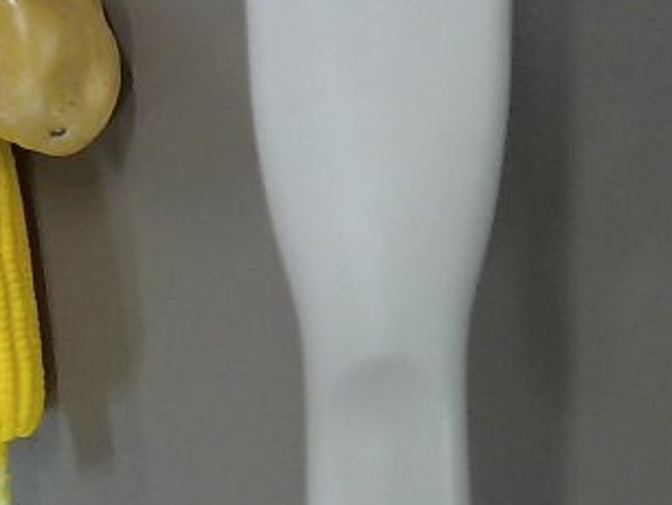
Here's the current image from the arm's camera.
- Relative to the camera, is the surface at x=124, y=117 nearer than the surface at x=446, y=88?
A: Yes B: No
- B
- The surface at x=124, y=117 and the surface at x=211, y=128: distance?
A: 84 mm B: 42 mm C: 59 mm D: 119 mm
- B
- What's the depth to the surface at x=104, y=295?
A: 396 mm B: 187 mm
- A
